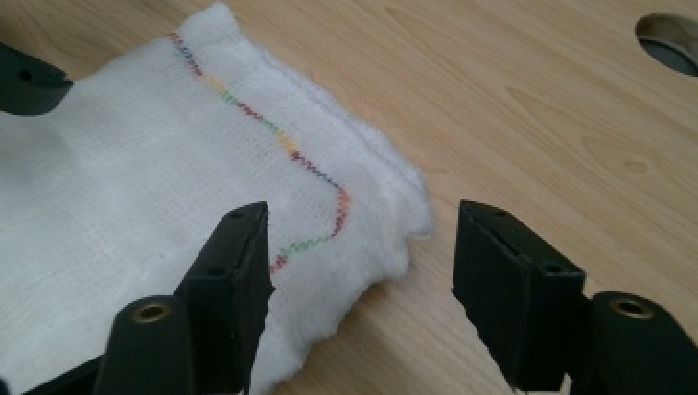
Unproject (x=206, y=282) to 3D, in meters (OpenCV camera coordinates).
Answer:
(-0.023, 0.014, 0.066)

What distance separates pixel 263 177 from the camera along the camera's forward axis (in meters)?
0.149

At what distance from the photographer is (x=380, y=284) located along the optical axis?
144 mm

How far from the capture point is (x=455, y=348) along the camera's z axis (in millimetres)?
137

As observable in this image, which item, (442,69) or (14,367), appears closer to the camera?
(14,367)

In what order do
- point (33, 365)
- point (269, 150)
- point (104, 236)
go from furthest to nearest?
point (269, 150) > point (104, 236) > point (33, 365)

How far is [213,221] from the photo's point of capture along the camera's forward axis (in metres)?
0.133

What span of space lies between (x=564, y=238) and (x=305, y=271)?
0.344ft

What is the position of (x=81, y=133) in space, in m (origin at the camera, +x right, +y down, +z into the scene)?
(-0.102, -0.025, 0.153)

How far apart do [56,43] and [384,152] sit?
160 mm

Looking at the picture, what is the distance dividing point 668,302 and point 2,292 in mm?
226

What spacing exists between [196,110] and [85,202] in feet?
0.177

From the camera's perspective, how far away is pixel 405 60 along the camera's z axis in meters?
0.203

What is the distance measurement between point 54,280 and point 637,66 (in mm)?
274

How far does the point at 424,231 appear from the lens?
150 millimetres

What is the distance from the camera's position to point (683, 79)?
0.217 m

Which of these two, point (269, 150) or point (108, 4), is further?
point (108, 4)

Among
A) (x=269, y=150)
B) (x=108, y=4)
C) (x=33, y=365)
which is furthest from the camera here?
(x=108, y=4)

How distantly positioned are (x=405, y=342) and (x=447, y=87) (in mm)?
119

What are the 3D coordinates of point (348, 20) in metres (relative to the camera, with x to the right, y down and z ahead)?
(-0.001, -0.091, 0.214)

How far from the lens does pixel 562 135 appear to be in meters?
0.189

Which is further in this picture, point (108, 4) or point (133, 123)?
point (108, 4)

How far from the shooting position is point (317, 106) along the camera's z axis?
17.1 centimetres
